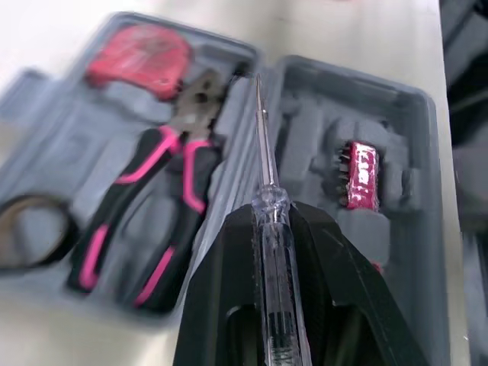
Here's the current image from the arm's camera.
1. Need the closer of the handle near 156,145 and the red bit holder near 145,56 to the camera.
the handle
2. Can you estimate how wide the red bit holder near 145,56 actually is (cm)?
5.9 cm
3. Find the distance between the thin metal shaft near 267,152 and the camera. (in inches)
4.7 in
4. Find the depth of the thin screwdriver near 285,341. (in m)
0.065 m
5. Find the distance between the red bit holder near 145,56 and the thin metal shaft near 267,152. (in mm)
137 mm
